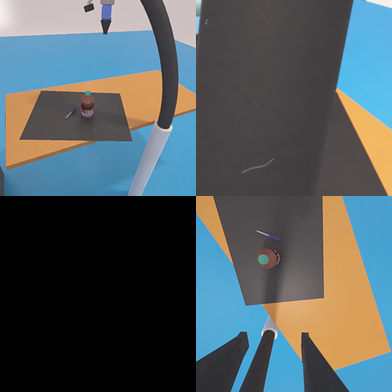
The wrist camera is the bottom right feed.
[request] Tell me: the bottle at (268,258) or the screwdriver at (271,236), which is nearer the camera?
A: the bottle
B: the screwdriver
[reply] A
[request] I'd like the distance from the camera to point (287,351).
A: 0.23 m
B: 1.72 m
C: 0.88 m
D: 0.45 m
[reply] B
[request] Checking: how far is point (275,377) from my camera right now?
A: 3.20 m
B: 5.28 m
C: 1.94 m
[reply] C
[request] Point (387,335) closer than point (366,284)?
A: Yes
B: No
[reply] B
